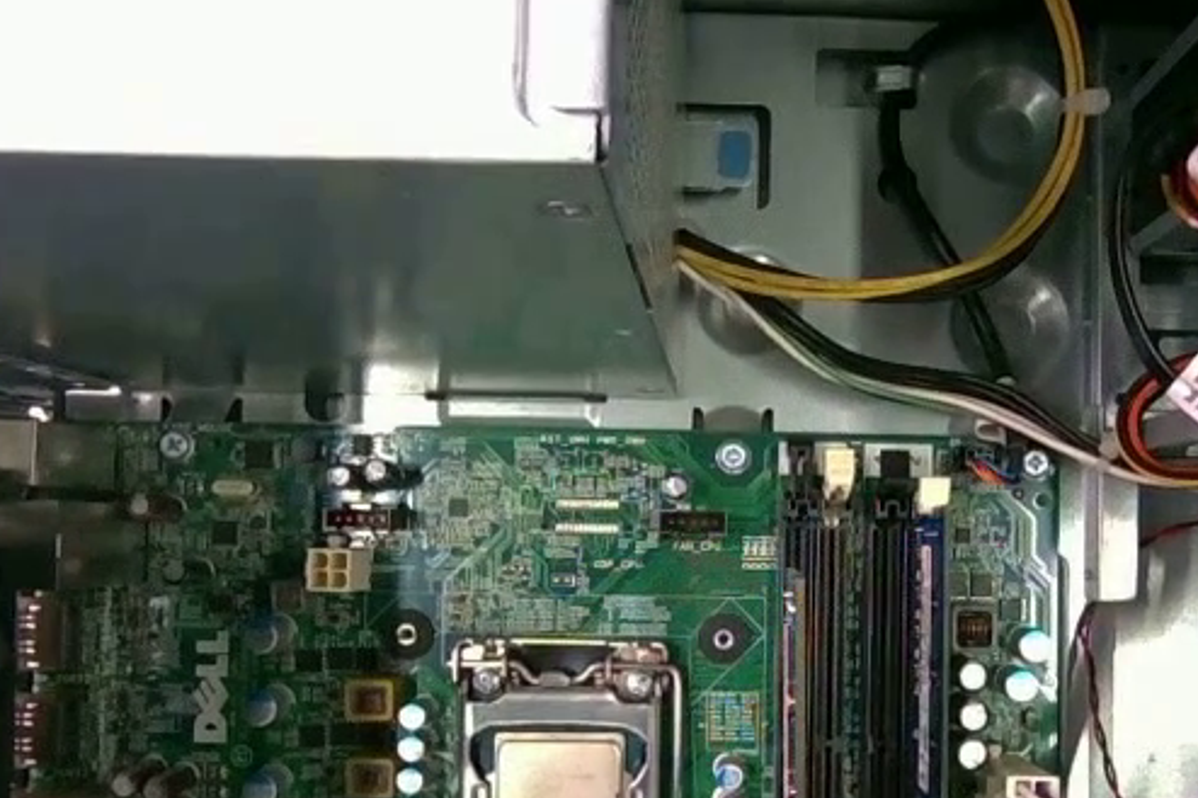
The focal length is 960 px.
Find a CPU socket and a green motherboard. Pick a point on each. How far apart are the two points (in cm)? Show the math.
CPU socket: pixel (563, 716), depth ≈ 22.2 cm
Green motherboard: pixel (449, 714), depth ≈ 22.6 cm
Offset in the image plane ≈ 2.8 cm
Depth offset = 22.6 - 22.2 = 0.4 cm
Distance = √(offset in the image plane² + depth offset²) = √(2.8² + 0.4²) = 2.8 cm
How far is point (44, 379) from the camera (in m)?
0.213
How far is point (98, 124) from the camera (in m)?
0.088
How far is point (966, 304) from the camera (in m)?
0.240
